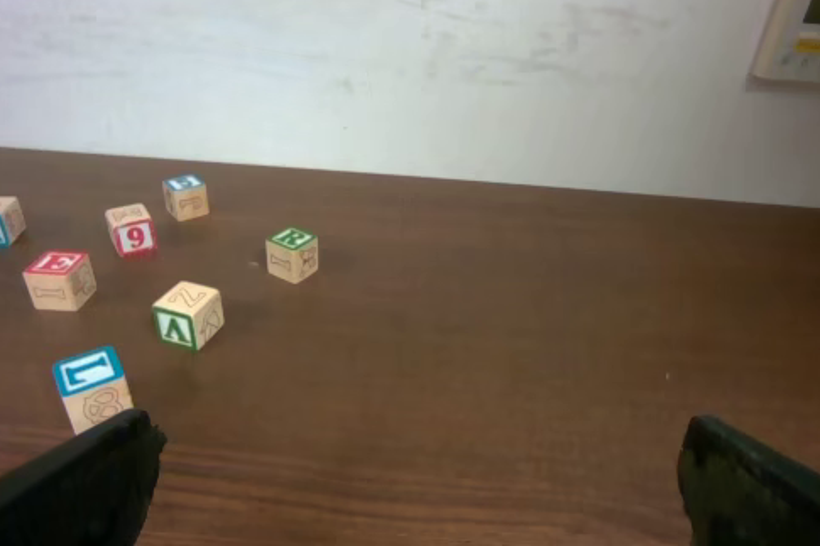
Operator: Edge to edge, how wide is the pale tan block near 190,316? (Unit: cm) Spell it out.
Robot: Four centimetres
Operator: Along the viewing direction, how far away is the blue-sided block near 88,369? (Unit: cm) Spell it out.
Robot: Twenty-nine centimetres
